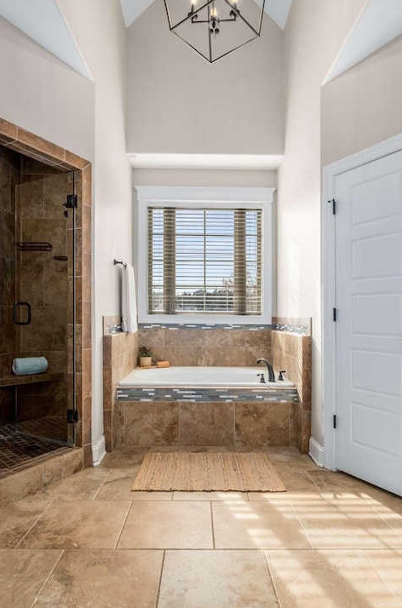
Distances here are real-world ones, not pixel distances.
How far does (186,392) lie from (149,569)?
5.49ft

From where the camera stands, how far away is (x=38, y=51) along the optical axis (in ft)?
8.62

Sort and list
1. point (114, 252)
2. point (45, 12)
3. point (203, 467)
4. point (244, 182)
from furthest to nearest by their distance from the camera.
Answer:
point (244, 182)
point (114, 252)
point (203, 467)
point (45, 12)

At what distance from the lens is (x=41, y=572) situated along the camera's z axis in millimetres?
1767

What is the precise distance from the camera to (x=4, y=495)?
238cm

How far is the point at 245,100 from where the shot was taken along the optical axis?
4.12m

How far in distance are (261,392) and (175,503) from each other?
124cm

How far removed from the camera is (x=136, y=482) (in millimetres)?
2693

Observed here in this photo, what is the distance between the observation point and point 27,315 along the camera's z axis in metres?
3.94

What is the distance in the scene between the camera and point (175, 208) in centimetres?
463

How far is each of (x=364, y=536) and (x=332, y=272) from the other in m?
1.66

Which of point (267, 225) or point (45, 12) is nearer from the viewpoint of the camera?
point (45, 12)

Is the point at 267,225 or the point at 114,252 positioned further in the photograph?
the point at 267,225

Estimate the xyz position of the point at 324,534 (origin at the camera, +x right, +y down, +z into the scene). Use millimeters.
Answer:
(627, 1175, 2079)

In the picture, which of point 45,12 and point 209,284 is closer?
point 45,12

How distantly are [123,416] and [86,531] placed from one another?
51.0 inches

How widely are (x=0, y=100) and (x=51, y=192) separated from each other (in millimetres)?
1620

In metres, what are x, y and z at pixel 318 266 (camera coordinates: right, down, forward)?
(0.87, -0.27, 3.10)

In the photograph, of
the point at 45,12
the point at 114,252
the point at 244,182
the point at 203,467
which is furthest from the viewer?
the point at 244,182

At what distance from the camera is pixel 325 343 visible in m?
2.96

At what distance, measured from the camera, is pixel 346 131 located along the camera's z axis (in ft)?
9.35

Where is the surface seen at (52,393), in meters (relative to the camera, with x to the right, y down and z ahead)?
(-1.36, 0.83, 3.81)

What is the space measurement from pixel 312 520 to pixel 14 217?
139 inches
